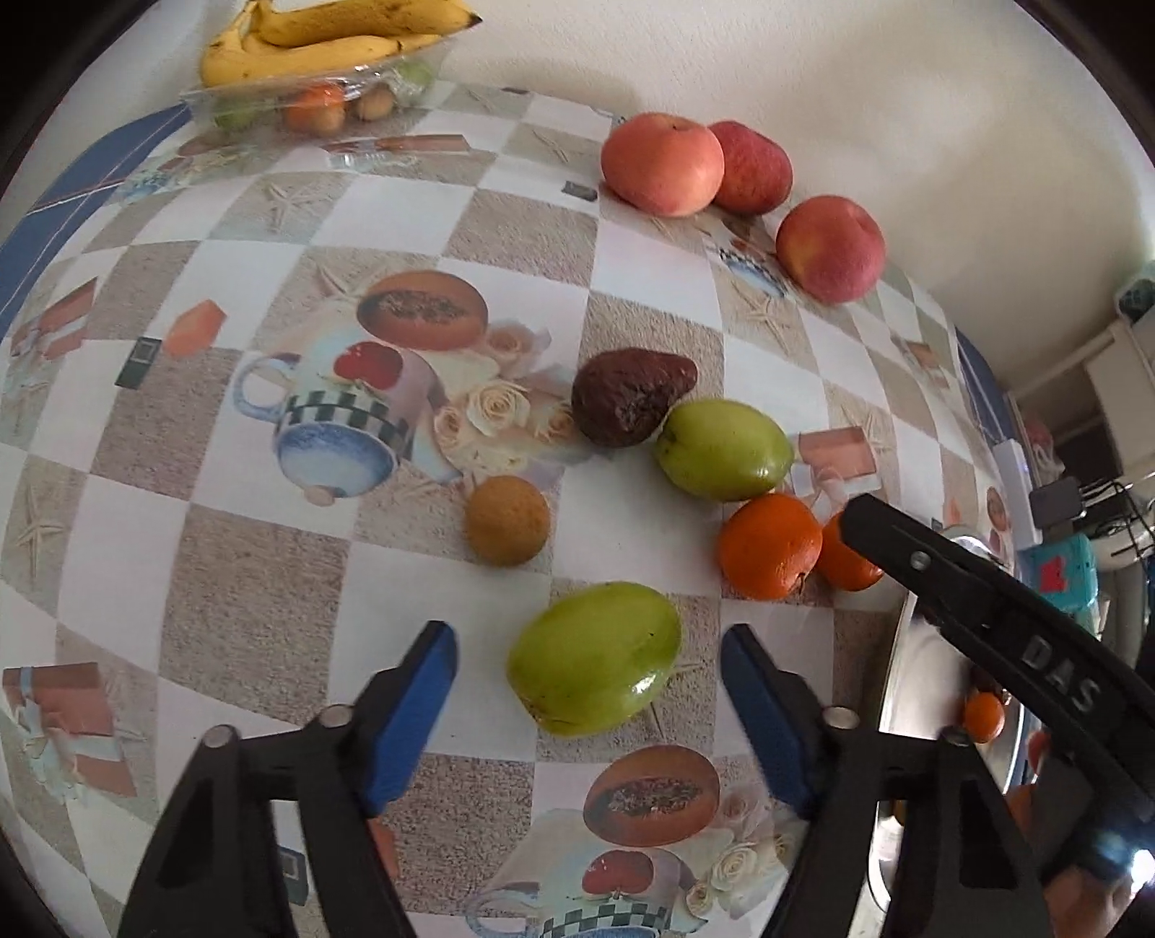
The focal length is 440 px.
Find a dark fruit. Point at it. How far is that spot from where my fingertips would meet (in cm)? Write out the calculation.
Where the fingertips would meet: pixel (584, 623), depth ≈ 13.1 cm
Dark fruit: pixel (627, 389), depth ≈ 14.0 cm
Ahead = object depth − fingertip depth = 14.0 − 13.1 = 0.9 cm
Right of the fingertips ≈ 1.4 cm
Down from the fingertips ≈ -7.3 cm
Total distance = √(ahead² + right² + down²) = √(0.9² + 1.4² + (-7.3)²) = 7.5 cm
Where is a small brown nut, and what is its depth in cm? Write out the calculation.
Pixel: (507, 512)
Edge pixels: (508, 476), (508, 566)
Apparent size = 566 − 476 = 90 px
Physical size ≈ 2.6 cm
Distance = focal length × physical size ÷ apparent size = 440 × 2.6 ÷ 90 = 12.7 cm
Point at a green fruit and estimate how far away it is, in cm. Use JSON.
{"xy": [599, 653], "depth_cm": 10.6}
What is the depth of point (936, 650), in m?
0.20
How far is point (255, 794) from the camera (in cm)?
5.1
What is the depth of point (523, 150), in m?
0.21
